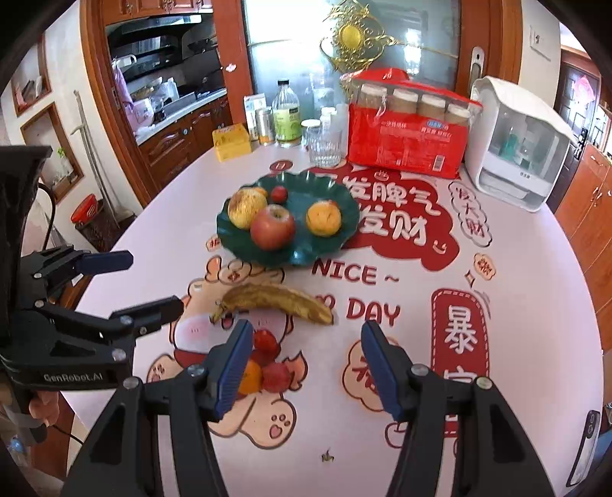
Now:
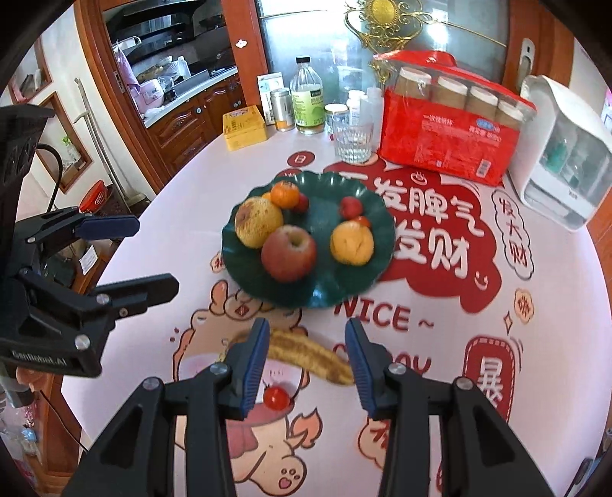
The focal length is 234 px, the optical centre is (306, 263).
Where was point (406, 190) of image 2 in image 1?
[370, 184]
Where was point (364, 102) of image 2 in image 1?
[334, 116]
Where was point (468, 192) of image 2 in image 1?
[426, 184]
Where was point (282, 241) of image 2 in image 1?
[268, 216]
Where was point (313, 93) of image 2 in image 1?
[291, 110]
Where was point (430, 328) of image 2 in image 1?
[396, 282]
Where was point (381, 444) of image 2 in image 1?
[365, 383]
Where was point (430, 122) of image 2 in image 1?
[387, 127]
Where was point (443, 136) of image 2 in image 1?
[400, 138]
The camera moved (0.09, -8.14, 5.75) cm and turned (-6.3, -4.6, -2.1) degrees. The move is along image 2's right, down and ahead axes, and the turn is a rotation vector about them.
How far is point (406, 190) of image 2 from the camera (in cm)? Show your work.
In image 1: (370, 184)
Lens distortion: too large to triangulate
Depth by eye ~ 37.4 cm
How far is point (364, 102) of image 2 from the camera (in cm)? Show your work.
In image 1: (334, 116)
Lens distortion: too large to triangulate
Depth by eye ~ 39.7 cm
